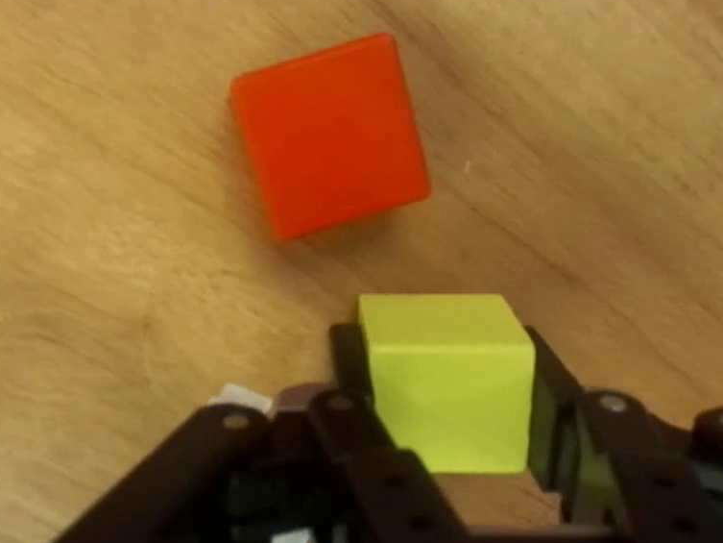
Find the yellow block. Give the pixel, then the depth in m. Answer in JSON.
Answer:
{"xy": [453, 410], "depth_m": 0.149}

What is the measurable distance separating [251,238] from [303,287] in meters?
0.017

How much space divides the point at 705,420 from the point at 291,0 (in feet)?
0.386

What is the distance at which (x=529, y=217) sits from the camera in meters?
0.177

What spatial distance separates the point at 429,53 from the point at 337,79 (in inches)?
1.57

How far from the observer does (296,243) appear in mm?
167

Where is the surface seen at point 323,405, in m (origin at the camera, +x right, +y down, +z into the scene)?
(-0.007, 0.024, 0.125)

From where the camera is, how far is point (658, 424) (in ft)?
0.438

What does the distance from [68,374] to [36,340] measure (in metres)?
0.011

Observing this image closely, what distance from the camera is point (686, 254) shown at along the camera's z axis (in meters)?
0.187

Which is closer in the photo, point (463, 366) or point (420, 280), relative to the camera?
point (463, 366)

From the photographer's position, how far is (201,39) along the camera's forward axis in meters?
0.154

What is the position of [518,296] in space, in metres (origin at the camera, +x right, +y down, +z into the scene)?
(0.039, 0.006, 0.180)

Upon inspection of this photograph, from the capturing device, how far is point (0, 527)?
0.543 feet

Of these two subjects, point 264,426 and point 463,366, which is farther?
point 463,366

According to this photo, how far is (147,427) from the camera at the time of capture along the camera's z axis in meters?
0.168

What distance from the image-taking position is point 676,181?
0.182m
